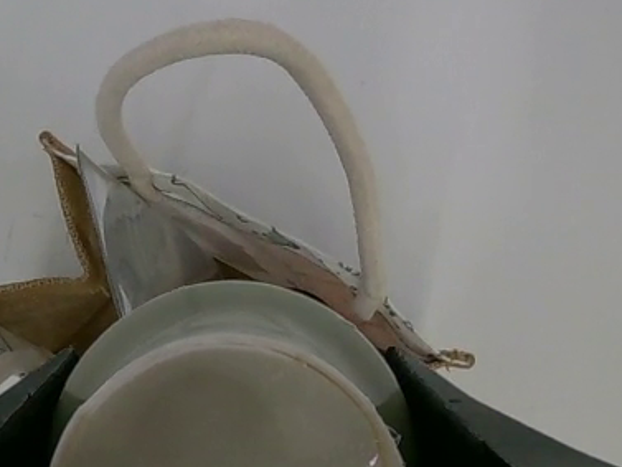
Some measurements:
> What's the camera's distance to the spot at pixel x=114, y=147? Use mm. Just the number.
247
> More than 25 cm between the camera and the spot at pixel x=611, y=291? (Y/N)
Y
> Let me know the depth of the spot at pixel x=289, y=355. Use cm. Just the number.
8.8
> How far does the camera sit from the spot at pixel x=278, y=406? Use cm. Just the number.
8.6
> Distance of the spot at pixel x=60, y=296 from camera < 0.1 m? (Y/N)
N
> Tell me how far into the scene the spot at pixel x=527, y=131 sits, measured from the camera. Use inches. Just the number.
18.1
